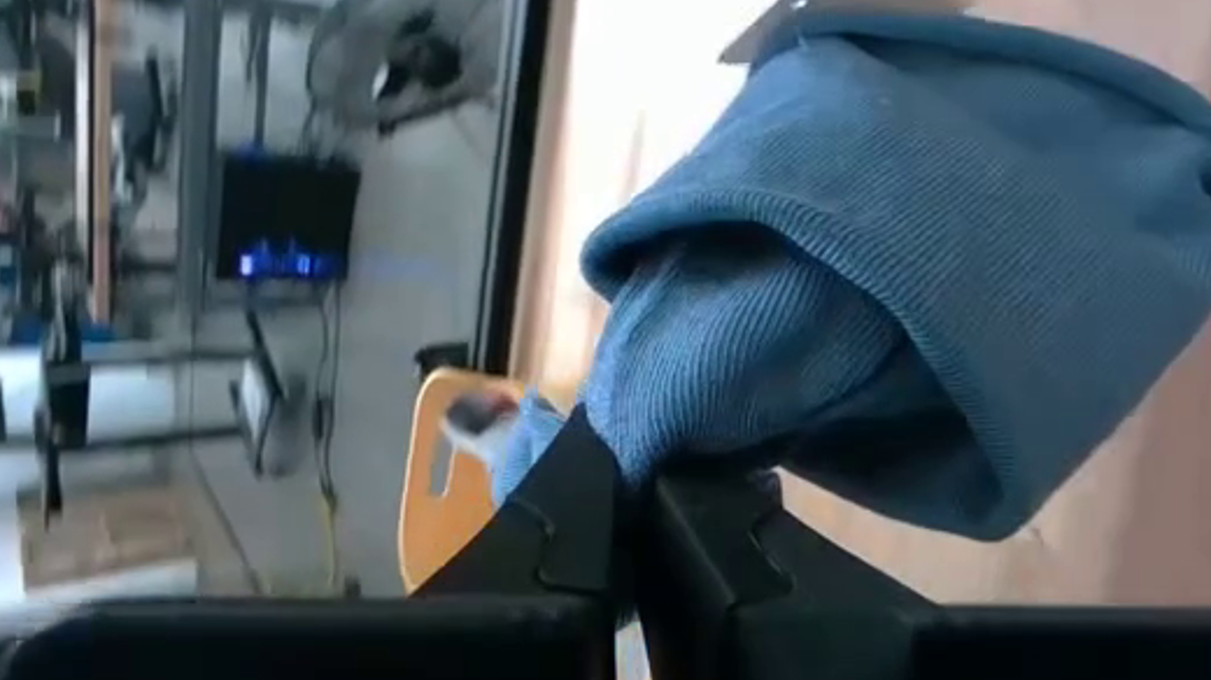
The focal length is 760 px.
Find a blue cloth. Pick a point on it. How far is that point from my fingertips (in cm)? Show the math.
Where the fingertips would meet: pixel (613, 453), depth ≈ 11.0 cm
Blue cloth: pixel (914, 278), depth ≈ 9.3 cm
Ahead = object depth - fingertip depth = 9.3 - 11.0 = -1.7 cm
Right of the fingertips ≈ 3.6 cm
Down from the fingertips ≈ -2.4 cm
Straight-line distance = sqrt(ahead^2 + right^2 + down^2) = sqrt((-1.7)^2 + 3.6^2 + (-2.4)^2) = 4.6 cm
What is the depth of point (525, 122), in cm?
46.9
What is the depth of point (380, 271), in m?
2.584
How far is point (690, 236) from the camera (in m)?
0.105
